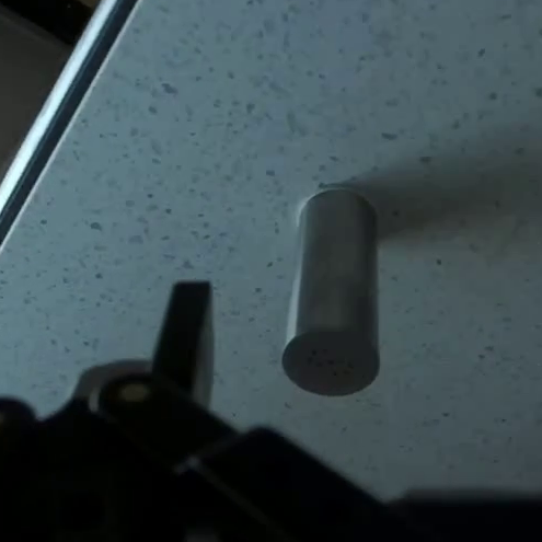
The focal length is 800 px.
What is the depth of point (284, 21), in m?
0.279
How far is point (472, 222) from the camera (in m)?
0.321
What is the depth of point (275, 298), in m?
0.354
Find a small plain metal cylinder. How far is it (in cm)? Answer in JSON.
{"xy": [332, 336], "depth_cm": 25.6}
